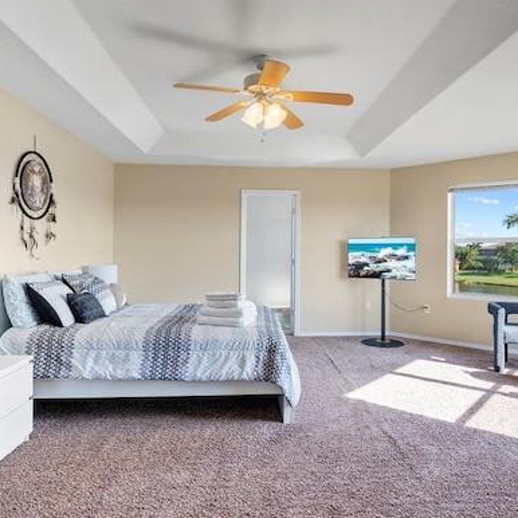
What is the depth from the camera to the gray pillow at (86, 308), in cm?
320.7
